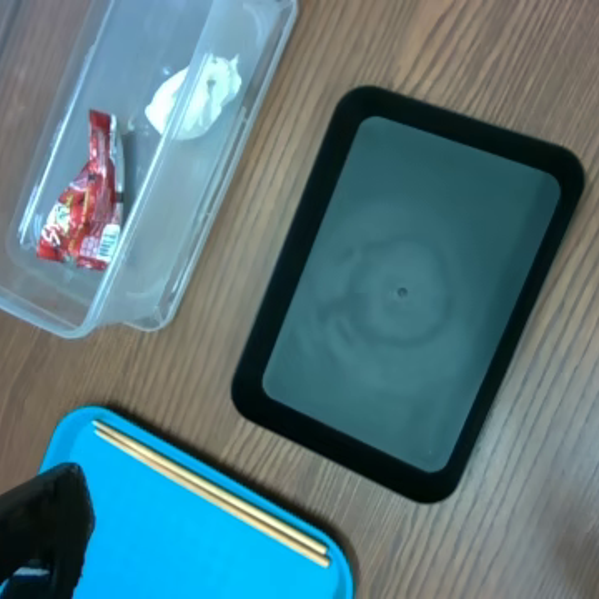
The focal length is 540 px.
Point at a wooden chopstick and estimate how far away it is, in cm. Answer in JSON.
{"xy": [247, 513], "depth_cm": 45.8}
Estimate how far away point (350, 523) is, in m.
0.444
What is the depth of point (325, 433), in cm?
44.6
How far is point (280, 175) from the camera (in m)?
0.455
